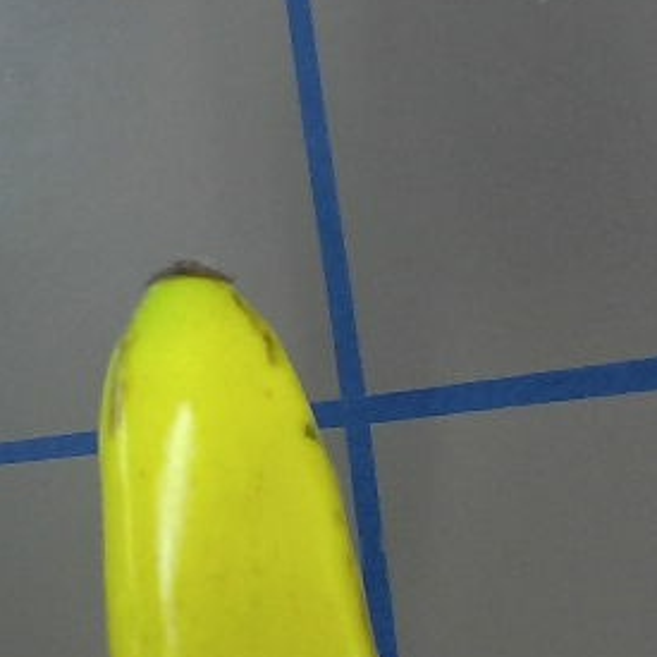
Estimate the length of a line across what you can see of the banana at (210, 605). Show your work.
True size ≈ 3.6 cm
Opposite edges: (108, 620), (359, 584)
Size in the image = √((359 - 108)² + (620 - 584)²) = 254 px
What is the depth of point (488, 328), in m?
0.369
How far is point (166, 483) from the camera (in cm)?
15.4
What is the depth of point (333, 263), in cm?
40.5
